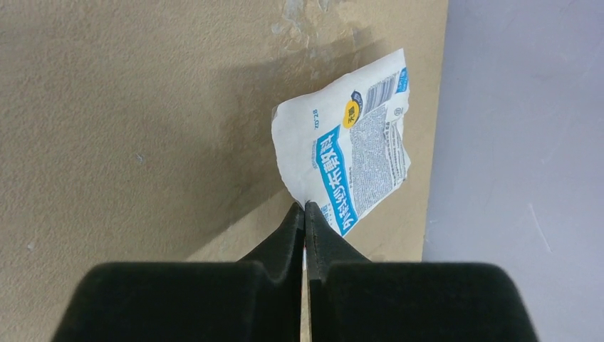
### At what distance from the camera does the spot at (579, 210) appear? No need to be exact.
28 centimeters

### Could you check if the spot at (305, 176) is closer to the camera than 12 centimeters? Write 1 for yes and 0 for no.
0

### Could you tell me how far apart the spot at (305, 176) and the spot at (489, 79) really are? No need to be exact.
23 centimeters

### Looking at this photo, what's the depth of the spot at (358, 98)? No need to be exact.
16 centimeters

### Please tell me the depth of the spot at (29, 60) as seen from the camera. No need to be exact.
8 centimeters

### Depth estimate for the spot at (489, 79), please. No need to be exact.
28 centimeters

